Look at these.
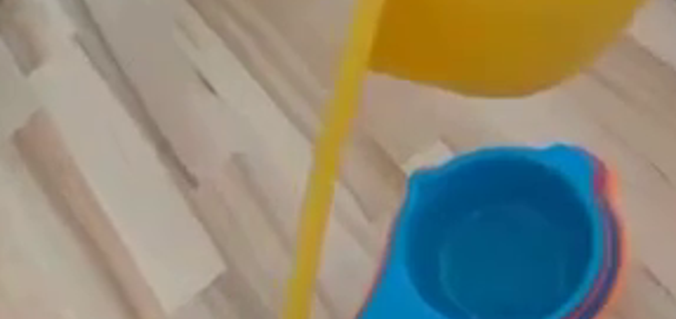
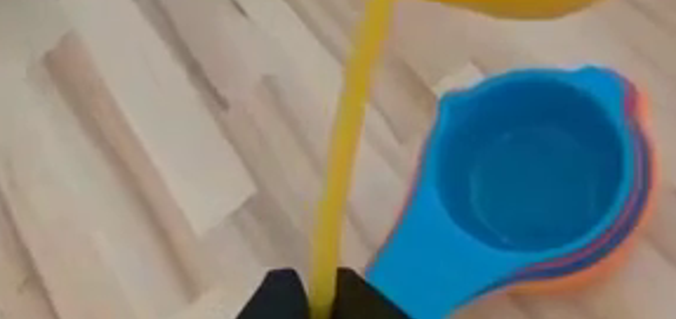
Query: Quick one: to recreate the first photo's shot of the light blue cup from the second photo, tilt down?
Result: No.
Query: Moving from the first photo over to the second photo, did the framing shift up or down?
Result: Down.
